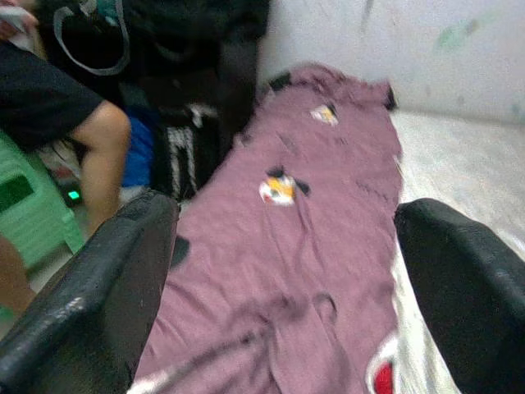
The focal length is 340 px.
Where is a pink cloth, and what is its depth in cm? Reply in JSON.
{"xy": [276, 305], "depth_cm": 41.5}
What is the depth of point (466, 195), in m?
0.812
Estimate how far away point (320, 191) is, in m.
0.748
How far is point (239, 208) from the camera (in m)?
0.691
